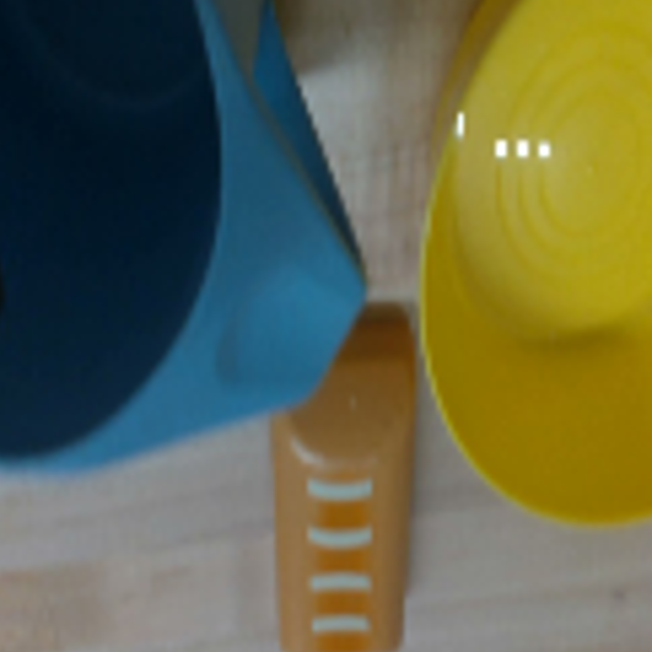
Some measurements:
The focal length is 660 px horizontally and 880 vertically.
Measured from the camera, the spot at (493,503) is 0.235 m away.
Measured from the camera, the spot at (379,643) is 0.226 m away.
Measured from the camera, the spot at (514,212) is 0.193 m away.
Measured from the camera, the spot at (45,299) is 0.129 m away.
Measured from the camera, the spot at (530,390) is 0.196 m away.
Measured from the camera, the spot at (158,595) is 0.248 m away.
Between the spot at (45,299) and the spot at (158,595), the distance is 0.142 m.
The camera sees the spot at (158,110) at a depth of 0.172 m.
